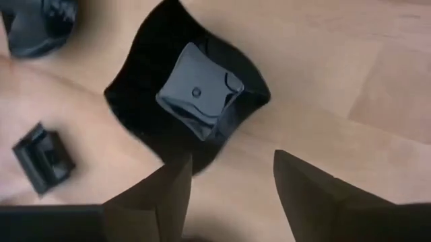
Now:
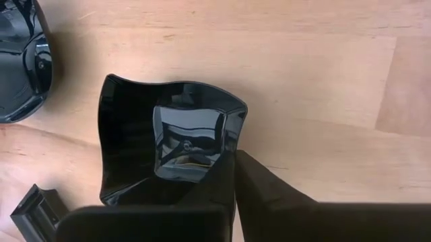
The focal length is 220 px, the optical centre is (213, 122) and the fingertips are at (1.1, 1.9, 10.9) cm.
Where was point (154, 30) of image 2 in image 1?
out of view
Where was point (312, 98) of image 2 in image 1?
[309, 82]
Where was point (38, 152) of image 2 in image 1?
[44, 95]
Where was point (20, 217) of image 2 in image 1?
[20, 152]
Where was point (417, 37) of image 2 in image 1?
[397, 47]
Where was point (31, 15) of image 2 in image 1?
out of view
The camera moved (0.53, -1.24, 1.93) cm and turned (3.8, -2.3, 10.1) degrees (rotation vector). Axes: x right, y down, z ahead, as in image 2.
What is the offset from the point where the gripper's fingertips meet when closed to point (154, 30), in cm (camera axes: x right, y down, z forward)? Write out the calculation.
In image 1: out of view, so can't triangulate
Depth by eye ≈ 14.6 cm
Right of the camera = (x − centre x) × depth ÷ focal length = (154 − 213) × 14.6 ÷ 220 = -3.9 cm
Down from the camera = (y − centre y) × depth ÷ focal length = (30 − 122) × 14.6 ÷ 220 = -6.1 cm
From the fingertips = (right, down, depth) − fingertips = (-3.9, -6.1, 14.6) − (1.1, 1.9, 10.9) = (-5.0, -8.0, 3.7) cm
Would closing now pinch that exact spot? no
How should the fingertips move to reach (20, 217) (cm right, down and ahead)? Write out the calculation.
In image 1: (20, 152)
Lens distortion: small
Without the rotation = (20, 152) rotated by (-3.8, 2.3, -10.1) degrees = (41, 198)
Parallax in x = 41 − 20 = 21 px
Pixels from centre = 41 − 213 = -172 px
Depth = (focal length × move right − pixels from centre × move ahead) ÷ parallax = (220 × 0.53 − (-172) × 1.93) ÷ 21 = (116.6 − (-331.96)) ÷ 21 = 448.56 ÷ 21 = 21.4 cm
Right of the camera ≈ -19.0 cm
Down from the camera ≈ 9.4 cm
From the fingertips = (right, down, depth) − fingertips = (-19.0, 9.4, 21.4) − (1.1, 1.9, 10.9) = (-20.1, 7.5, 10.5) cm
Would closing now pinch that exact spot? no
